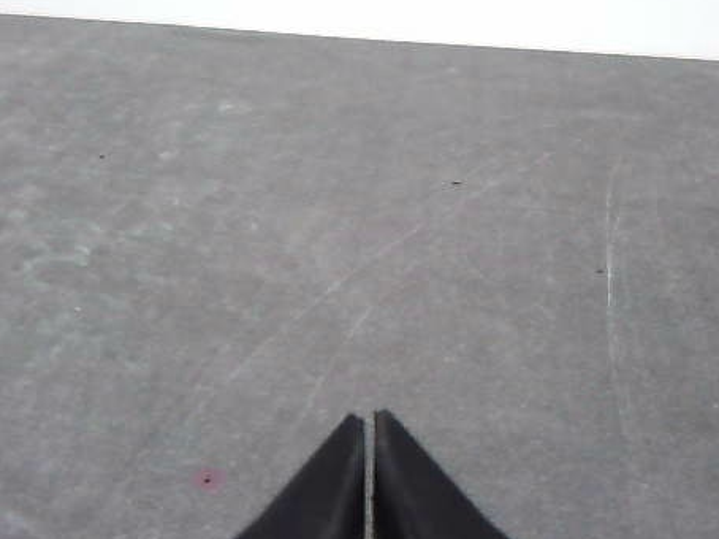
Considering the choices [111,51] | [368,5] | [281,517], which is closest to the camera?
[281,517]

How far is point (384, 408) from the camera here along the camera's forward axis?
0.935ft

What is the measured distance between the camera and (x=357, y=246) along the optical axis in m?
0.382

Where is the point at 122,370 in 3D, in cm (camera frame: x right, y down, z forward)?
(-9.7, 4.1, 29.7)

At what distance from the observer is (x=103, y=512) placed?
0.789 feet

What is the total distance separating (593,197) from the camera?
43.8 cm

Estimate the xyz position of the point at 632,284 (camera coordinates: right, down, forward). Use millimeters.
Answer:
(138, 8, 362)

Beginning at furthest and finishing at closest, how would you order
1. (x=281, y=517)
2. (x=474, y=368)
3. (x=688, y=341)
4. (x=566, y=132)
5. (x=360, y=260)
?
(x=566, y=132) > (x=360, y=260) > (x=688, y=341) > (x=474, y=368) > (x=281, y=517)

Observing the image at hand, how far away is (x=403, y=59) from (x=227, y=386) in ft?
1.426

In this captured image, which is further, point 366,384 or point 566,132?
point 566,132

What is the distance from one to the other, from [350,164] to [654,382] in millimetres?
239

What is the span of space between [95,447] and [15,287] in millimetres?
116

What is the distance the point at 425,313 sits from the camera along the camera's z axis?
0.337 m

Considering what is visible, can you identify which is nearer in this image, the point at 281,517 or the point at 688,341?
the point at 281,517

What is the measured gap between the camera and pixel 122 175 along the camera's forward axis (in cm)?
43.7

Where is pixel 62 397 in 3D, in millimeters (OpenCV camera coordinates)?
(-116, 50, 283)

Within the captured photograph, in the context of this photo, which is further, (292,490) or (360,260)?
(360,260)

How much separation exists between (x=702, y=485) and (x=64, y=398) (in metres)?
0.241

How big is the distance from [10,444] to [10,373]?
0.132 feet

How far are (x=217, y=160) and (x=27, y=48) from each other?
0.280m

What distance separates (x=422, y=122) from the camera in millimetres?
526

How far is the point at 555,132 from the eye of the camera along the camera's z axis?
20.44 inches

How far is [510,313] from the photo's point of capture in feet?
1.113
